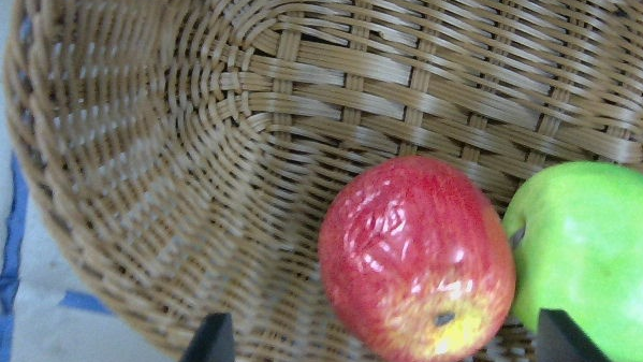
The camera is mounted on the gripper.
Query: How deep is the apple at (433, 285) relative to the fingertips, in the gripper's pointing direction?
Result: 1.7 cm along the approach axis.
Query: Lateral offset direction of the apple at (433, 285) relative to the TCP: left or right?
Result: Right for the apple at (433, 285).
